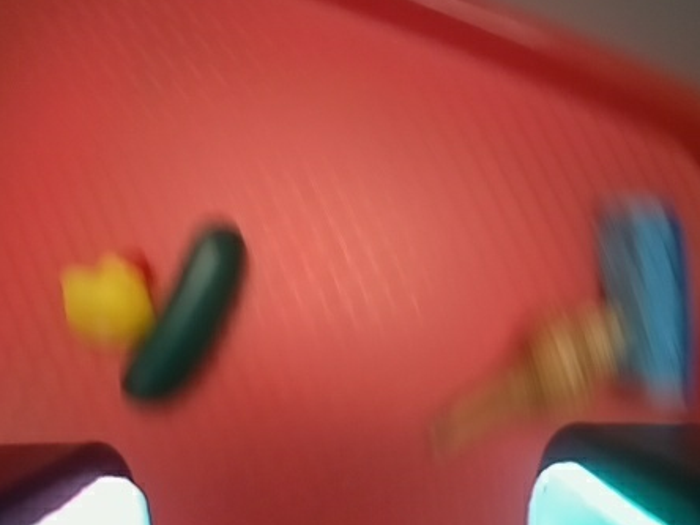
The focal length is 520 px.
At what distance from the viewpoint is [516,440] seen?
8.48 inches

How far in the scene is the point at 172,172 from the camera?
215 millimetres

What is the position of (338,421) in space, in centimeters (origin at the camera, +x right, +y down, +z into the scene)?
(-0.5, 6.5, 20.9)

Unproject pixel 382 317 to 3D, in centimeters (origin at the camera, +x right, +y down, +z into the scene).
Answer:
(1.3, 2.3, 21.6)

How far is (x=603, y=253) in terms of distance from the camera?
0.737 ft

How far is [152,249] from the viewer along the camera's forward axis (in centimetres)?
21.0

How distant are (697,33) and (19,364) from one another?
13.15 inches

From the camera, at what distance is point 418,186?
0.22 m

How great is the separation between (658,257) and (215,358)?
7.19 inches

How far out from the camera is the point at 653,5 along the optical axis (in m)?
0.24

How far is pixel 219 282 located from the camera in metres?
0.20

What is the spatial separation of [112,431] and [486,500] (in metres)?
0.16

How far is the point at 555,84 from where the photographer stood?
0.23 meters

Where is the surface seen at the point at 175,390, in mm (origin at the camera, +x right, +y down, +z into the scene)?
(-68, 50, 199)

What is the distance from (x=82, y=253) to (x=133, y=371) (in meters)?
0.06

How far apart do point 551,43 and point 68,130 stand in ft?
0.69

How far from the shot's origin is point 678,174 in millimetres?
235

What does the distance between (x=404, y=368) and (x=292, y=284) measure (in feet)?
0.19
